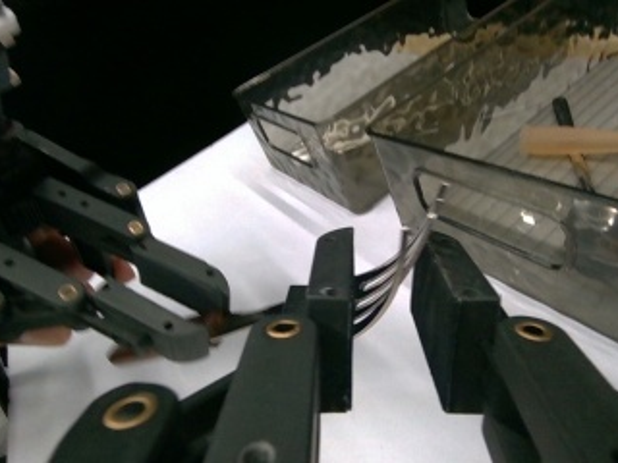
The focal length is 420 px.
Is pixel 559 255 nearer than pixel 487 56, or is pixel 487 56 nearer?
pixel 559 255

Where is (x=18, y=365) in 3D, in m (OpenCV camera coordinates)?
(-0.217, 0.101, 0.331)

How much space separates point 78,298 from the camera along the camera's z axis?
0.478 feet

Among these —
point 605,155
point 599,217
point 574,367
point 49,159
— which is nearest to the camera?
point 574,367

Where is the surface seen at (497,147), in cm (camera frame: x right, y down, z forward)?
(13.6, -6.1, 29.3)

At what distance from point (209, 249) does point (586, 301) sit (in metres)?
0.268

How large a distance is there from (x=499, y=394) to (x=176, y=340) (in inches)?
4.25

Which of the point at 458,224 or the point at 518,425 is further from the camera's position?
the point at 458,224

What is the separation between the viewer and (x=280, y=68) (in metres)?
0.384

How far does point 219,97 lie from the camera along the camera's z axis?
938 mm

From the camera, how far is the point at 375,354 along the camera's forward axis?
210 millimetres

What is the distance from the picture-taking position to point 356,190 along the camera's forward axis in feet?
0.951

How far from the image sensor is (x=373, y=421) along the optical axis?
185 millimetres

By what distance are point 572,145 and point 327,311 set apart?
24.2 centimetres

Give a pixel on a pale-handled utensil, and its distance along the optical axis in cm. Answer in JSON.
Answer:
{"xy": [599, 141], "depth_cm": 23.3}

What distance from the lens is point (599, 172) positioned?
0.772 feet

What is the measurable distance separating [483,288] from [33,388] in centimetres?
33.3

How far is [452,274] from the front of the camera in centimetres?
8.0
